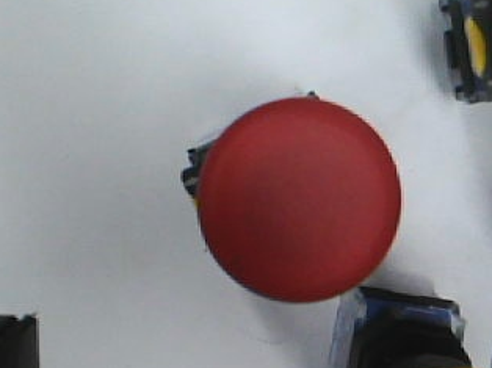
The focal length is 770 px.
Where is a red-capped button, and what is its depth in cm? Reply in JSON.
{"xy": [298, 194], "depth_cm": 14.2}
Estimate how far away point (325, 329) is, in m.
0.222
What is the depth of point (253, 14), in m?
0.210
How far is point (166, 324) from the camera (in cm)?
21.7
